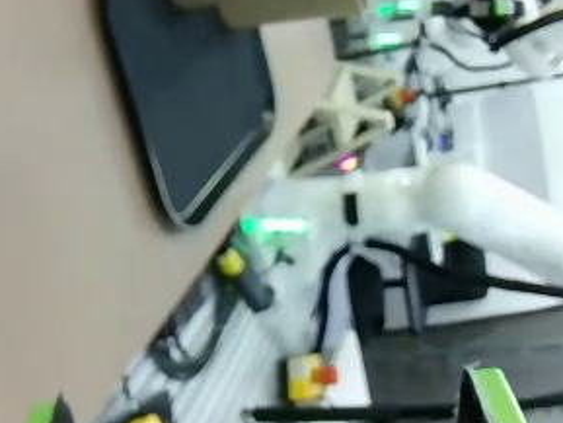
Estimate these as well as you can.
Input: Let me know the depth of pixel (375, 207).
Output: The camera is 1.147 metres from pixel (375, 207).
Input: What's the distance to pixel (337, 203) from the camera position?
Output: Looks like 1.158 metres.
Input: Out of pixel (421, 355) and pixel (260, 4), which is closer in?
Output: It looks like pixel (260, 4) is nearer.
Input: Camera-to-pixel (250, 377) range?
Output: Close to 1.143 metres.
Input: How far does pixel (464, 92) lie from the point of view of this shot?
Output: Roughly 2.843 metres from the viewpoint.
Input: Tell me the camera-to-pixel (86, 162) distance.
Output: About 0.511 metres.
